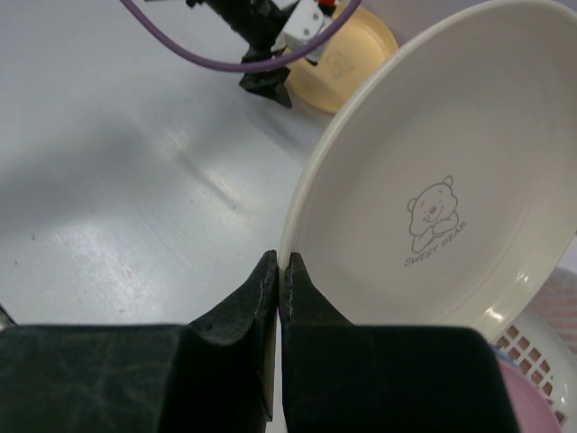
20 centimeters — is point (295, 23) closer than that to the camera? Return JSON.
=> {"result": false}
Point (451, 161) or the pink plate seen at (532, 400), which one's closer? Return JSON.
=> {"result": "point (451, 161)"}
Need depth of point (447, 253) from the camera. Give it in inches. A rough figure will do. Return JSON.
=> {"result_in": 7}
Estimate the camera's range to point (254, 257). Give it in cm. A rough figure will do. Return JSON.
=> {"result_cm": 51}
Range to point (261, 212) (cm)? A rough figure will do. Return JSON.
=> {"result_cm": 52}
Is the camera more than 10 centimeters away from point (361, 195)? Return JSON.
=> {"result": true}
